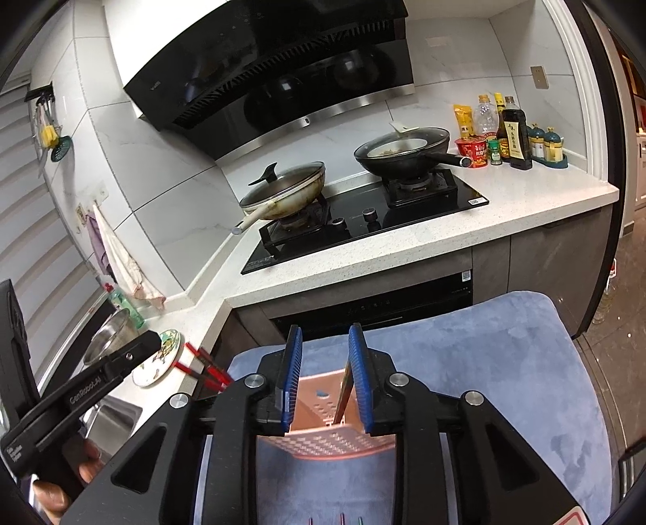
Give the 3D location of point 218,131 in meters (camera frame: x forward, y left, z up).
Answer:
(0.815, 0.419, 0.554)

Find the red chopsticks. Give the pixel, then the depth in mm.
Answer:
[206, 364], 256 mm

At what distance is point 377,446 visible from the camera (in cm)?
26.5

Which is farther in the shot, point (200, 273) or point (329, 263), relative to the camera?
point (200, 273)

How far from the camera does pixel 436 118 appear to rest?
0.823 metres

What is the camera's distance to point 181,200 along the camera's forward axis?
76.1cm

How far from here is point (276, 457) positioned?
314mm

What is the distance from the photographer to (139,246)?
0.616 metres

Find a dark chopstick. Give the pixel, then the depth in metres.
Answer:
(345, 390), 0.208 metres

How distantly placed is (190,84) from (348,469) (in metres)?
1.000

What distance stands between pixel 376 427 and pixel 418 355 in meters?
0.353

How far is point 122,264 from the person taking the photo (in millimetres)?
598

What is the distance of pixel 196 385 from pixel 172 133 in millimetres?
892

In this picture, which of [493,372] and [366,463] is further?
[493,372]

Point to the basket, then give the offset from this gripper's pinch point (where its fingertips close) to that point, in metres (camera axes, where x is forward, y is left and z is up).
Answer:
(331,444), offset (0.116, -0.007, -0.169)

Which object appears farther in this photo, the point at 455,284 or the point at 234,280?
the point at 234,280

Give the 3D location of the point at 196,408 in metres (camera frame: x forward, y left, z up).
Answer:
(0.067, 0.043, -0.046)

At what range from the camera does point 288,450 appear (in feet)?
0.925

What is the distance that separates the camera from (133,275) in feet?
2.059

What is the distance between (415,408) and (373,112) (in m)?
1.056
